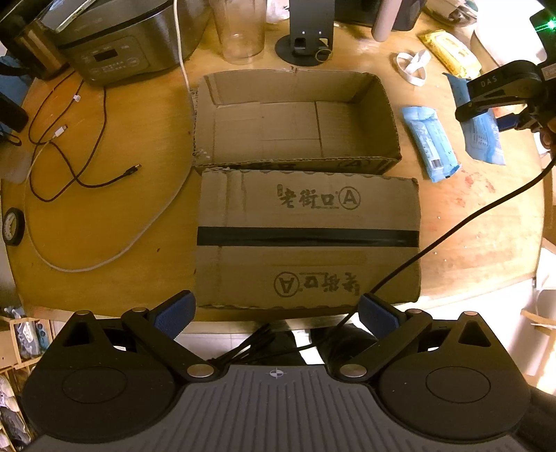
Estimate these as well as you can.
Q: Which is closest to the camera between the open cardboard box at (295, 121) and the surface at (290, 241)? Format: JSON
A: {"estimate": "surface at (290, 241)"}
Q: please estimate depth for the rice cooker at (125, 38)
Answer in centimeters. Format: JSON
A: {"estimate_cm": 22}
Q: Can you tell if the surface at (109, 167) is more than 80cm away from the camera? Format: JSON
A: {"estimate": false}
Q: Between the rice cooker at (125, 38) and the open cardboard box at (295, 121), how far is it (centimeters)? Format: JSON
A: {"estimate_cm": 27}
Q: What's the z-distance of the surface at (138, 318) from the camera (centimeters)? Format: JSON
A: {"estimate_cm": 8}
Q: Can you tell if the surface at (270, 65) is more than 69cm away from the camera? Format: JSON
A: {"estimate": false}
Q: Check if the surface at (357, 48) is closer to camera than the surface at (182, 277). Format: JSON
A: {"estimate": false}
Q: Give the 3D distance separating the surface at (290, 241) and the surface at (138, 318). Answer in centimeters. Format: JSON
A: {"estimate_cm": 17}
